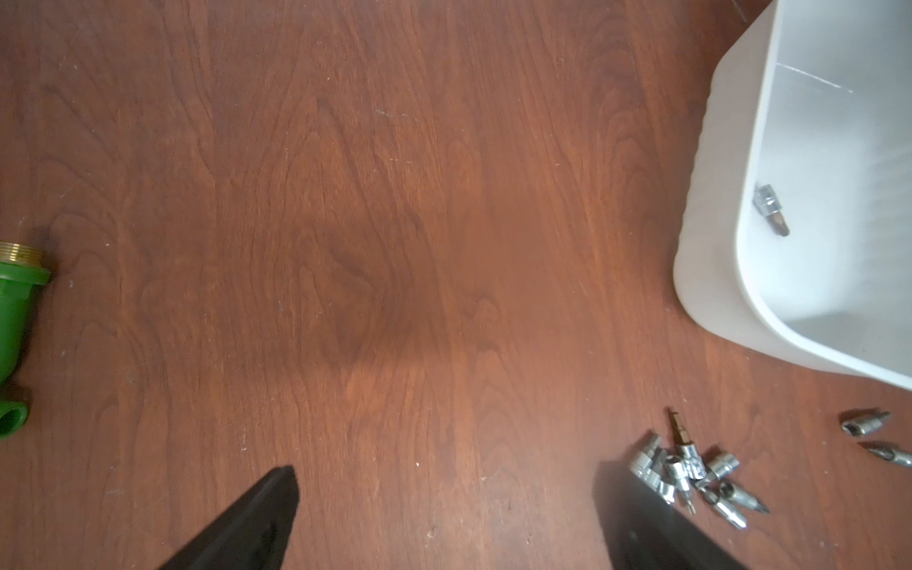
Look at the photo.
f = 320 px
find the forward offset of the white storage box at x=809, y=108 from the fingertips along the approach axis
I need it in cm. 23.4
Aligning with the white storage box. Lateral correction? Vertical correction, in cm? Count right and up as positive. 29.4, 9.5
